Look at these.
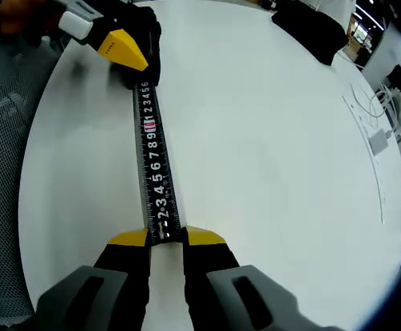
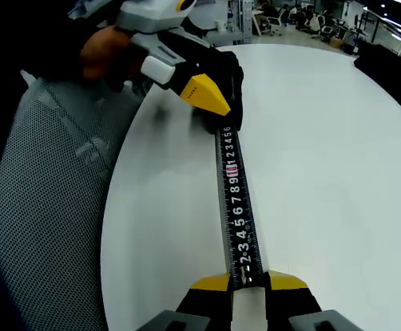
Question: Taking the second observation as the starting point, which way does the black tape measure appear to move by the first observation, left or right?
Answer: Left.

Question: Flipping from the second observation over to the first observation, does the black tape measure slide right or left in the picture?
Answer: Left.

